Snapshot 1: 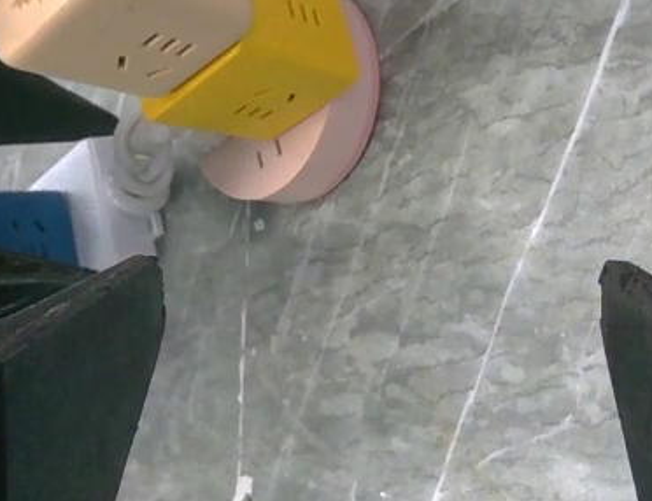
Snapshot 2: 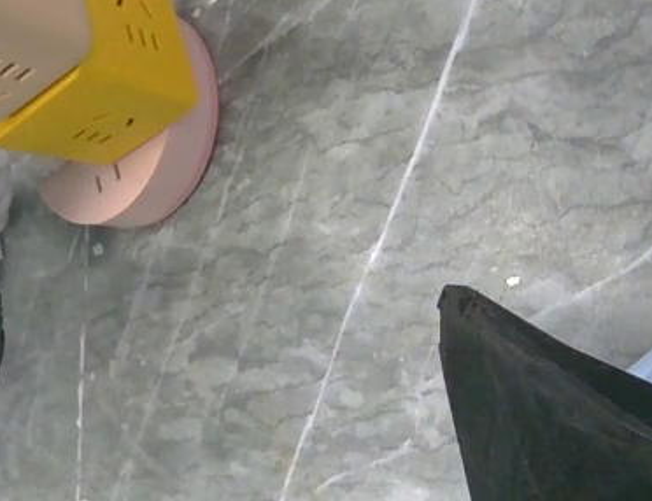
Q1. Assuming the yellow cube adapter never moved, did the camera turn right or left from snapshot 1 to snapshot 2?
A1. Right

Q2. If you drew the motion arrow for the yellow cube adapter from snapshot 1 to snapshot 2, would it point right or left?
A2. Left

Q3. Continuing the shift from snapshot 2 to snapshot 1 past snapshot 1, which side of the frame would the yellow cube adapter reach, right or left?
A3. Right

